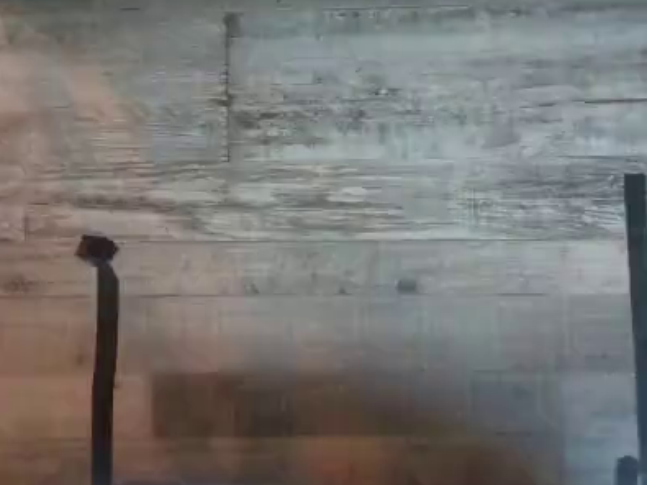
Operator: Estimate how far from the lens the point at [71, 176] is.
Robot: 33.8 inches
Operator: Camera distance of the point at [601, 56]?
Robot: 34.1 inches
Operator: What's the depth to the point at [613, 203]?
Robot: 33.8 inches
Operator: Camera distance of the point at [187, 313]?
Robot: 33.7 inches
